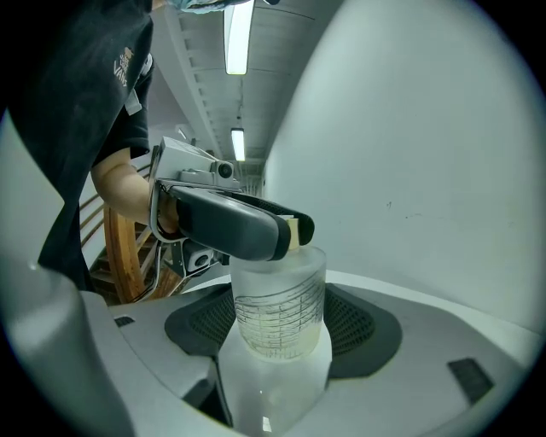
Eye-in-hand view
<question>Please determine how far apart pixel (227, 308) and pixel (174, 176) are. Answer in millimeters. Digits only.</question>
<answer>119</answer>
<question>What's the camera's distance to pixel (227, 308)? Answer in millimeters. Digits only.</question>
<answer>78</answer>
<question>How far back from the lens is pixel (196, 125)? Answer in millimeters. Digits only.</question>
<answer>1669</answer>
<question>What is the depth value of pixel (331, 247)? Answer in millimeters. Digits only.</question>
<answer>666</answer>
<question>What depth would a depth sensor at the camera report for pixel (241, 154)? Answer in millimeters. Digits only.</question>
<answer>2693</answer>
<question>Tell me if pixel (247, 300) is nearer to the camera than 100 mm. Write 1 for yes and 0 for no.</question>
<answer>1</answer>
